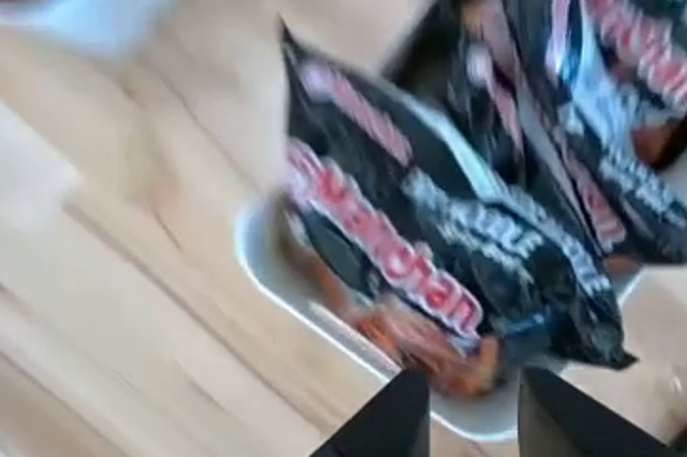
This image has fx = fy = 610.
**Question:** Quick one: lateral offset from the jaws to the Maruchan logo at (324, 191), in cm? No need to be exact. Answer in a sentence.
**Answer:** The sideways correction needed to align the end effector with the Maruchan logo at (324, 191) is 4 centimeters to the left.

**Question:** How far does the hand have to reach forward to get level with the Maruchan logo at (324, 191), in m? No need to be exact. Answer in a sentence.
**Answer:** The approach depth from the fingertips to the Maruchan logo at (324, 191) is about 0.11 meters.

